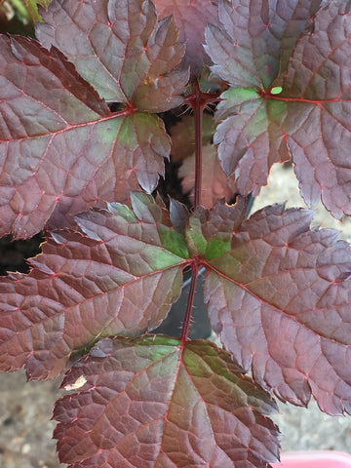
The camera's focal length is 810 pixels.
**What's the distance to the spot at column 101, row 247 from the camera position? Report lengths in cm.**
19.8

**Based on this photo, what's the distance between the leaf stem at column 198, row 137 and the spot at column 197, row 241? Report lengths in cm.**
2.6

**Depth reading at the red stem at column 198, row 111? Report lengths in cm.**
20.7

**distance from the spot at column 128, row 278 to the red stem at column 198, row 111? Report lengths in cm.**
4.6

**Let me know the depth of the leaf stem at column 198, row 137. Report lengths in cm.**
20.4

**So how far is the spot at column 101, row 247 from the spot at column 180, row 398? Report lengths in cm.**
4.2

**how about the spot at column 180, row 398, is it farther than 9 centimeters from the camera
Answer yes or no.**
Yes

